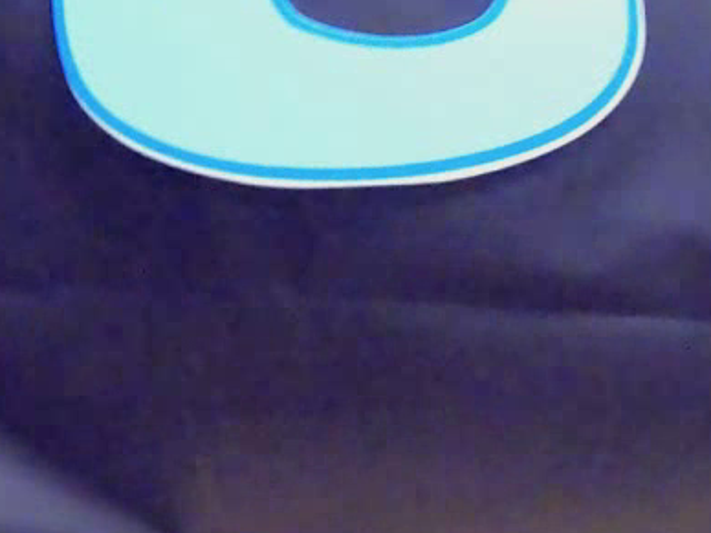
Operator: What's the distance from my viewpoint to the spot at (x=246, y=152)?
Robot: 25.5 centimetres.
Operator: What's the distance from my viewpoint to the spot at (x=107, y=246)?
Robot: 28.9 centimetres.
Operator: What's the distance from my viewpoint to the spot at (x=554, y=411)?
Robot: 30.7 centimetres.
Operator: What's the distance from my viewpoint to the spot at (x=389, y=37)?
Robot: 23.7 centimetres.
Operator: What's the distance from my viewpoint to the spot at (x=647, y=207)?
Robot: 24.8 centimetres.
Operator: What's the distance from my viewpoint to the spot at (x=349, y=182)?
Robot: 25.5 centimetres.
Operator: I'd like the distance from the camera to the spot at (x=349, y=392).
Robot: 31.6 centimetres.
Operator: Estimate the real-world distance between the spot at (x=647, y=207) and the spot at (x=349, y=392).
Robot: 19.2 centimetres.
